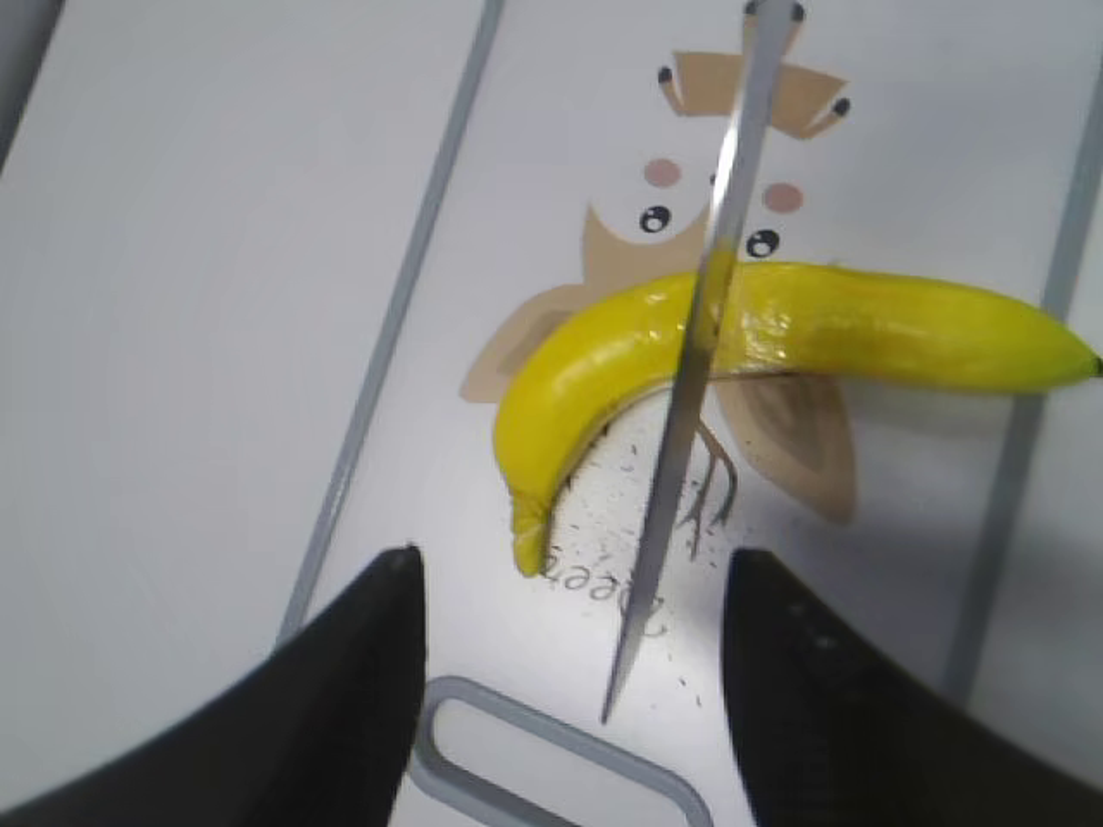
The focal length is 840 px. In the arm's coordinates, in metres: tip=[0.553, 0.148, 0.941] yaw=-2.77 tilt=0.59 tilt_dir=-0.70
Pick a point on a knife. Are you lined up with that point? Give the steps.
Knife: pixel (741, 150)
Going straight down, the gripper lands at: (717, 564)
Offset right in the image ≈ 0.011 m
Offset up in the image ≈ 0.138 m
Image right, in the arm's axes = (cos(yaw), sin(yaw)) = (cos(-2.77), sin(-2.77)) = (-0.932, -0.363)
Image up, in the arm's axes = (-sin(yaw), cos(yaw)) = (0.363, -0.932)
Move = offset right · image right + offset up · image up = 0.011 · (-0.932, -0.363) + 0.138 · (0.363, -0.932) = (0.040, -0.133) m
Goal = tip + move = (0.553, 0.148) + (0.040, -0.133) = (0.593, 0.015) m
Distance to move = √(0.040² + (-0.133)²) = 0.139 m
Lined up (within 0.02 m)? 0.139 ≥ 0.02, so no
